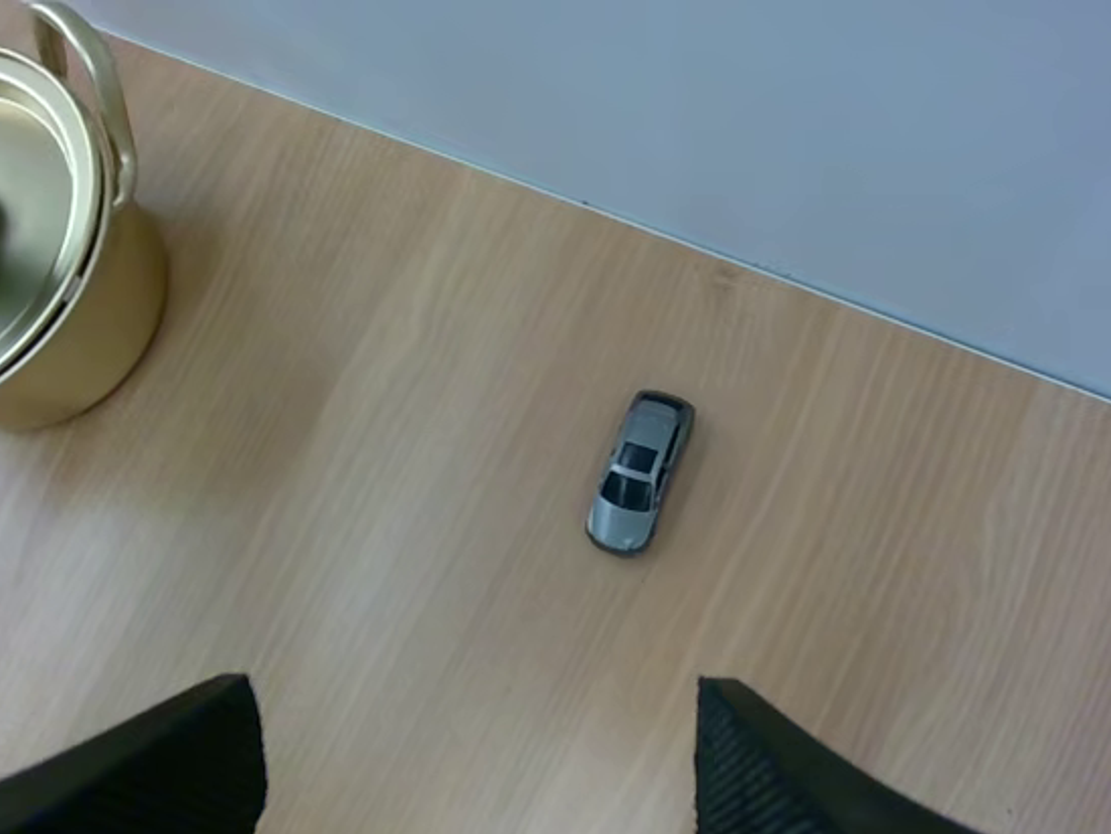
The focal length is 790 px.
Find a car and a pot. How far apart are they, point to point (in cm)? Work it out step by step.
Car: pixel (656, 424), depth ≈ 30.3 cm
Pot: pixel (37, 247), depth ≈ 30.5 cm
Offset across the image ≈ 25.2 cm
Depth offset = 30.5 − 30.3 = 0.2 cm
Total distance = √(offset across the image² + depth offset²) = √(25.2² + 0.2²) = 25.2 cm
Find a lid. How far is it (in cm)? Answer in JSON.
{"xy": [5, 156], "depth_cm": 31.5}
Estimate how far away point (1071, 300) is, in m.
0.253
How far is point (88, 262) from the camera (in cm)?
30.2
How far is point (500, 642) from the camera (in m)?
0.315
